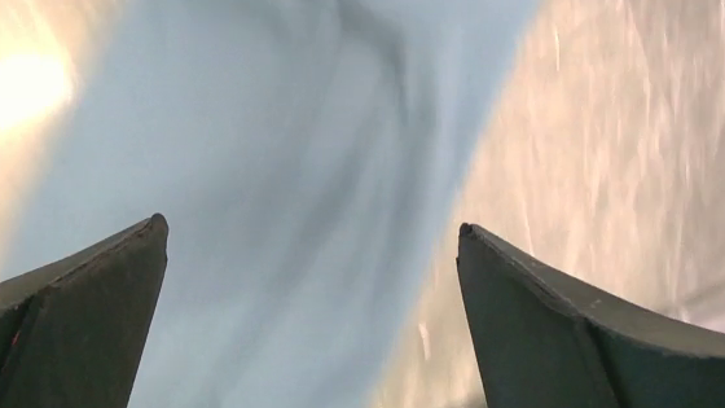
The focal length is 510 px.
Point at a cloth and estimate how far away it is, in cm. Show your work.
Pixel: (304, 55)
Edges: (99, 53), (448, 210)
Span in the image = √((448 - 99)² + (210 - 53)²) = 383 px
True span ≈ 26.5 cm
Depth = focal length · true span / span in the image = 510 · 26.5 / 383 = 35.3 cm
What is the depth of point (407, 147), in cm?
37.3
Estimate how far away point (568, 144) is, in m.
0.43
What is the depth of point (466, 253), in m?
0.14
